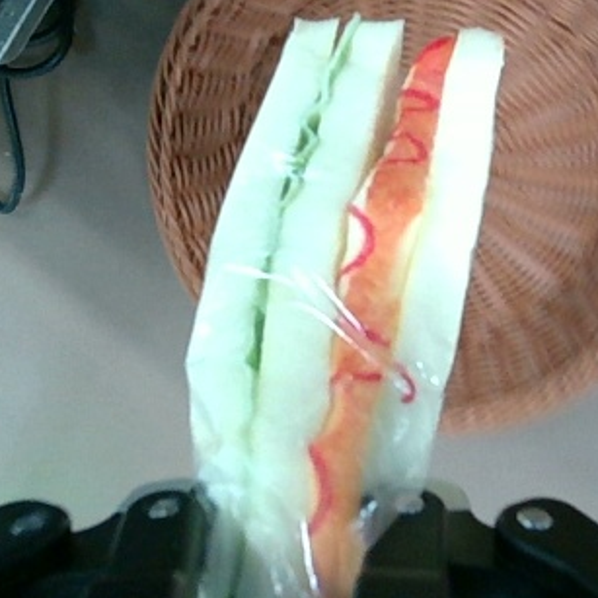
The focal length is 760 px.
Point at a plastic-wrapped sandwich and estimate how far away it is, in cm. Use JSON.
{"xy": [345, 232], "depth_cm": 14.2}
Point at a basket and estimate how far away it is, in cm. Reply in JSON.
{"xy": [593, 213], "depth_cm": 41.8}
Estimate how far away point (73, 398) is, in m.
0.547
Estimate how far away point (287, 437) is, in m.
0.125
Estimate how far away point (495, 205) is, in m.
0.426
